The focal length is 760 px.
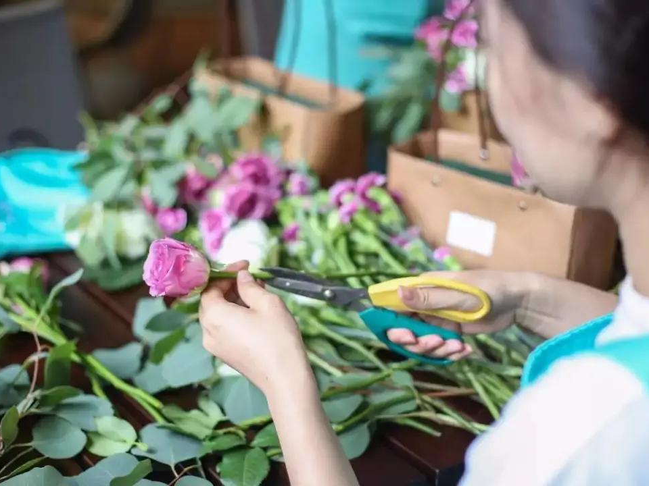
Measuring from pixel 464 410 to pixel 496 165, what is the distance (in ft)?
1.30

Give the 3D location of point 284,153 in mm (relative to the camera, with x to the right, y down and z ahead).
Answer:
(-63, -142, 1197)

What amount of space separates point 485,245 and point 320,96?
47cm

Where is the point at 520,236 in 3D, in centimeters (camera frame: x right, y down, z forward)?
(23, -1, 87)

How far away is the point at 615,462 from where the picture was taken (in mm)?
429

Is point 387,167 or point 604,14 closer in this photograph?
point 604,14

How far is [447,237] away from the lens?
0.96 metres

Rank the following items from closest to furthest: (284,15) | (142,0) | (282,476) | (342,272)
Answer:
(282,476) < (342,272) < (284,15) < (142,0)

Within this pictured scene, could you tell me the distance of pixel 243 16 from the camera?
75.9 inches

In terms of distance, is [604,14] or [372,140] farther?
[372,140]

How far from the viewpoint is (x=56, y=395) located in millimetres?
696

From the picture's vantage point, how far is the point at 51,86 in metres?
1.58

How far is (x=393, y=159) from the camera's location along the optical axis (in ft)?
3.35

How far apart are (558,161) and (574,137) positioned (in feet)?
0.08

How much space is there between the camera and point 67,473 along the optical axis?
0.64 meters

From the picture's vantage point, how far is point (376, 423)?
696mm

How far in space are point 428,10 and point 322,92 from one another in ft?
0.84

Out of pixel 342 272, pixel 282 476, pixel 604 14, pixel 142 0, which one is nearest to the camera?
pixel 604 14

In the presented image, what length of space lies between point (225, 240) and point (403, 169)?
26 centimetres

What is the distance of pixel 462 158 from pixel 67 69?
37.4 inches

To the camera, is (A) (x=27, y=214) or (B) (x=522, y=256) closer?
(B) (x=522, y=256)

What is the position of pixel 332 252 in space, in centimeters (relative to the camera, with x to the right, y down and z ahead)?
(1, 1, 92)

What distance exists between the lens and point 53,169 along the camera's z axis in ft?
3.97
